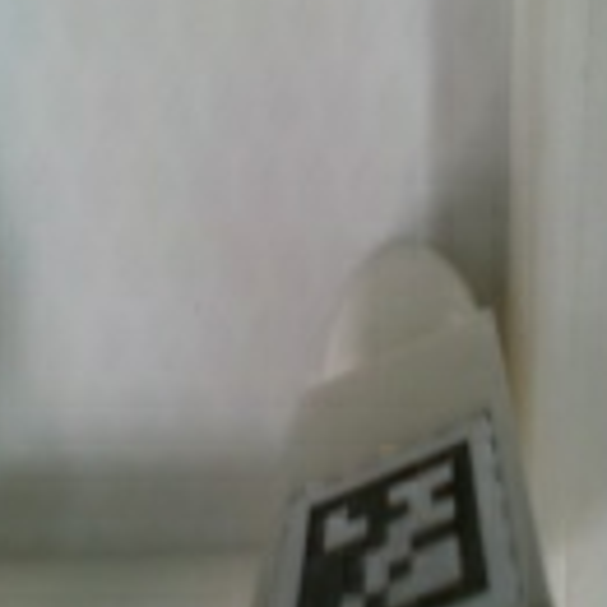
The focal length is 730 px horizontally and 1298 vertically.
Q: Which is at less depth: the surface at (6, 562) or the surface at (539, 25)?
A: The surface at (539, 25).
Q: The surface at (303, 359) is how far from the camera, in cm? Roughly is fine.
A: 14 centimetres.
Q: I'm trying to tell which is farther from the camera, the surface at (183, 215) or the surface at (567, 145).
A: The surface at (183, 215).
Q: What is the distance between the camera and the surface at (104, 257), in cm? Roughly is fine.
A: 14 centimetres.
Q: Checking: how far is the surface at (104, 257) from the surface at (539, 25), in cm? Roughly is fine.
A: 8 centimetres.
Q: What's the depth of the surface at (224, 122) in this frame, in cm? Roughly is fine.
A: 14 centimetres.
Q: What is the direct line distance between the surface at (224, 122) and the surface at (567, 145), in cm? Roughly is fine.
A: 6 centimetres.
